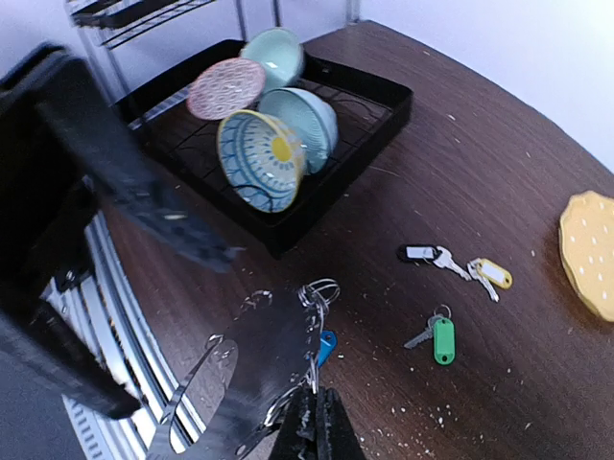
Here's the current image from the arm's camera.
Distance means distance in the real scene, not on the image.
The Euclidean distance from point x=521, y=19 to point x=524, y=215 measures 0.36 m.
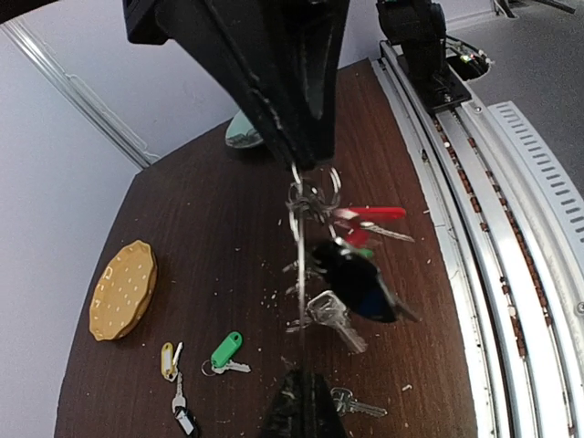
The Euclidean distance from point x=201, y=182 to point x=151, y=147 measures 0.39 m.
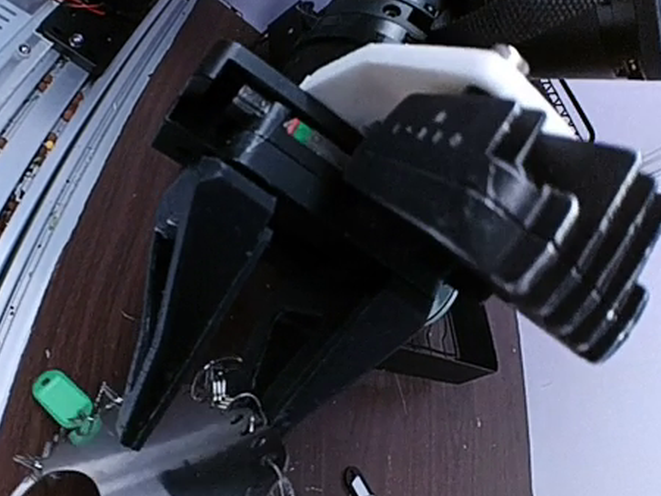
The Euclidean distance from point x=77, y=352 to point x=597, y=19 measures 0.30 m.
